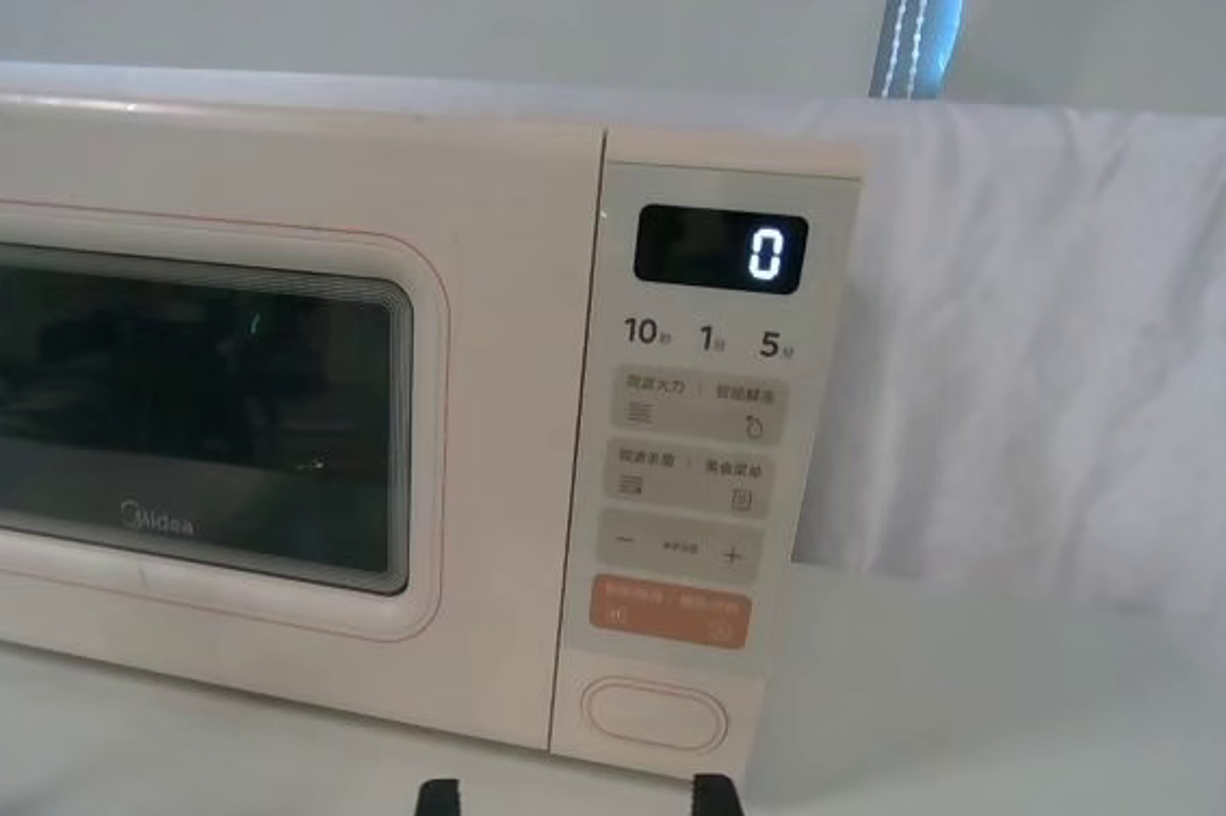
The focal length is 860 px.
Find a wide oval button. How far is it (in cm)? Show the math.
Pixel: (646, 711)
Endpoints: (580, 703), (726, 726)
Span in the image = √((726 - 580)² + (726 - 703)²) = 148 px
True span ≈ 5.7 cm
Depth = focal length × true span / span in the image = 860 × 5.7 / 148 = 33.1 cm
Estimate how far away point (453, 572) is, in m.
0.335
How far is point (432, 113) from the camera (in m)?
0.285
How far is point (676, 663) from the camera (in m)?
0.325
